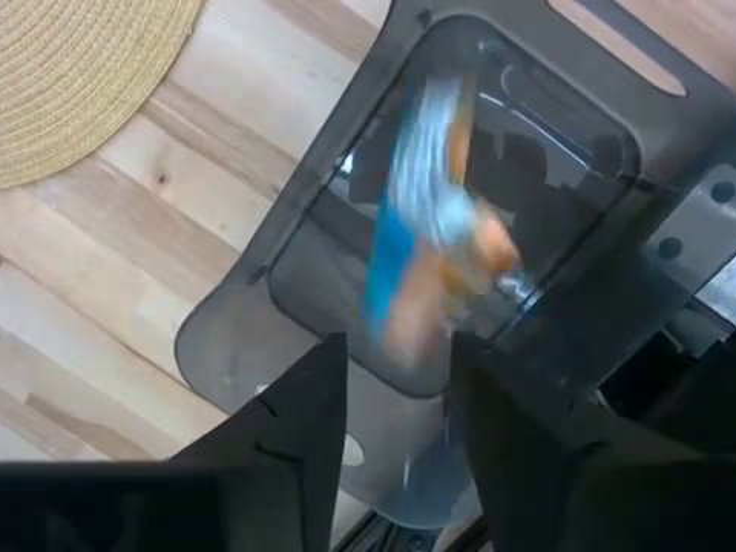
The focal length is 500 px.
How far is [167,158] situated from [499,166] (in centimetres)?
16.6

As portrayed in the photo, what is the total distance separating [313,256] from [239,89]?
0.293 ft

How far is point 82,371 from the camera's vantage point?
30.4 cm

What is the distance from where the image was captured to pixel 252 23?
22.9 cm

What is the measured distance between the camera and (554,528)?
64 mm

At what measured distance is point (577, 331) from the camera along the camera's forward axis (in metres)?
0.23

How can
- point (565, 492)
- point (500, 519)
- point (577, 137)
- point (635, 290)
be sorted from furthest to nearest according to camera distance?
point (577, 137) → point (635, 290) → point (500, 519) → point (565, 492)

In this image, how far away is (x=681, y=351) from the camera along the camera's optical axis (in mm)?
171

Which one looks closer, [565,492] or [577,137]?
[565,492]

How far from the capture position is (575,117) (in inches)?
8.80

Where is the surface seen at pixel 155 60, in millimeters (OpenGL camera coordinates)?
(-103, 104, -237)

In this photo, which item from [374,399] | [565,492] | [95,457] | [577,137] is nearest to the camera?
[565,492]

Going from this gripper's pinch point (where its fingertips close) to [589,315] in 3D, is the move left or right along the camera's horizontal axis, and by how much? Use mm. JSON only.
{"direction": "right", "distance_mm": 90}

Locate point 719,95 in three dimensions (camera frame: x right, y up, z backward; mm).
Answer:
(150, 77, -212)

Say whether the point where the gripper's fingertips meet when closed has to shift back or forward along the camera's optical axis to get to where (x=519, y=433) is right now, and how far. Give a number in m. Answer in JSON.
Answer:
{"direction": "back", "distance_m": 0.036}

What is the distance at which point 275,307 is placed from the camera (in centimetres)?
27.2

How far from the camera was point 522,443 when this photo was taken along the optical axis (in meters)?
0.07

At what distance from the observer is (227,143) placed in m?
0.25

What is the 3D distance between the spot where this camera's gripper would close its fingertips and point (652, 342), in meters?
0.12

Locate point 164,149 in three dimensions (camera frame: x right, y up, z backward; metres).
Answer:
(-0.104, 0.065, -0.253)

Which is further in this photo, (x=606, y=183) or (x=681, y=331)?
(x=606, y=183)

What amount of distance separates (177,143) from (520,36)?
0.17m

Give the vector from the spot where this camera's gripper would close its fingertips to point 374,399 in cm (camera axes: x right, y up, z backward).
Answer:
(-0.6, -4.9, -16.2)

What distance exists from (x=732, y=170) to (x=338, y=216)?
0.17 m

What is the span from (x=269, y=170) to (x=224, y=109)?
3.6 centimetres

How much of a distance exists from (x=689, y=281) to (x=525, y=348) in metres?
0.08

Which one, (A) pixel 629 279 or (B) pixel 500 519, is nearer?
(B) pixel 500 519
